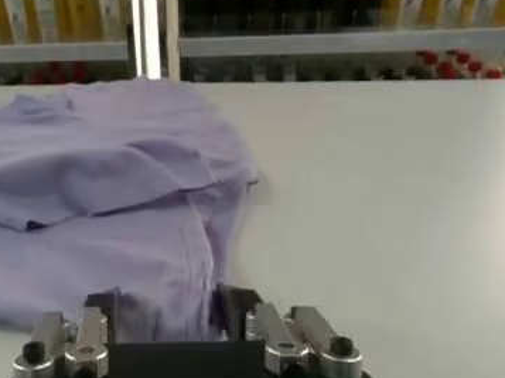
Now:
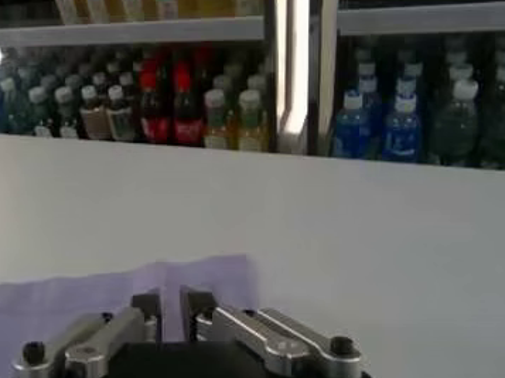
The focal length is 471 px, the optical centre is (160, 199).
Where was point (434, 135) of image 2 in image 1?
hidden
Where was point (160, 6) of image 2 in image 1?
[43, 32]
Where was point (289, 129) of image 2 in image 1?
hidden
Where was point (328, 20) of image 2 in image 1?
[172, 45]
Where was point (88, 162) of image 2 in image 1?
[26, 94]
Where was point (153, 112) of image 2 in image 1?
hidden
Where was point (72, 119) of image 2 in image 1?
out of view
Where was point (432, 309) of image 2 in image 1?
[226, 123]
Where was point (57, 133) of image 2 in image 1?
out of view
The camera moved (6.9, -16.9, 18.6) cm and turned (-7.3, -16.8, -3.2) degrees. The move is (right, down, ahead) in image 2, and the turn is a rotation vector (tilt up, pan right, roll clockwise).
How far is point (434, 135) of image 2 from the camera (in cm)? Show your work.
Match in image 1: hidden, so can't triangulate
Depth ≈ 79.9 cm
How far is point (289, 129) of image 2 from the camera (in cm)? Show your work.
Match in image 1: hidden, so can't triangulate
Depth ≈ 75.6 cm
